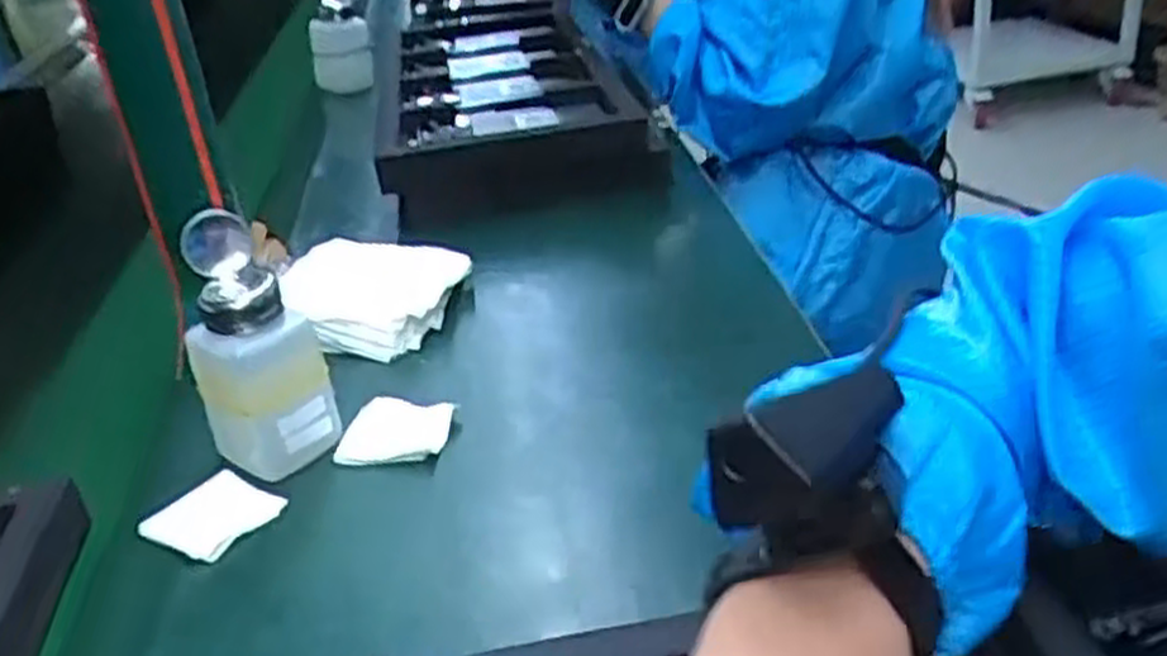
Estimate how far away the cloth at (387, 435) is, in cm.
55.3
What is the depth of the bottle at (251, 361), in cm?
52.5
